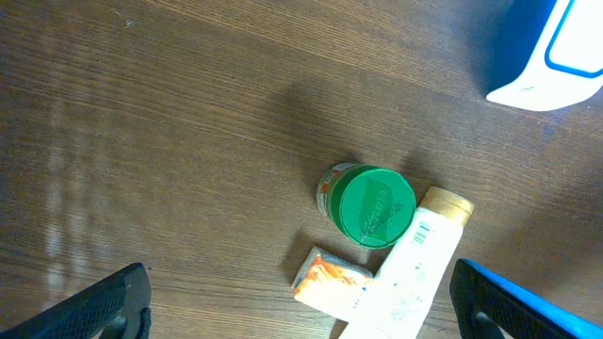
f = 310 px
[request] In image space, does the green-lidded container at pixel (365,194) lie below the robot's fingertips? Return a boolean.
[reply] false
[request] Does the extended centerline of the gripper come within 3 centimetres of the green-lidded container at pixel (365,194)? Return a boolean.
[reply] false
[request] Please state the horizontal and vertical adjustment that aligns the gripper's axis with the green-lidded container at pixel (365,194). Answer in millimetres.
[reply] 50 millimetres to the right; 52 millimetres down
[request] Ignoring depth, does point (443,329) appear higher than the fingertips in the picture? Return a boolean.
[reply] false
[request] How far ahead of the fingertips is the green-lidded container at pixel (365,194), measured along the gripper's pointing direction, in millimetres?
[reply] 138 millimetres
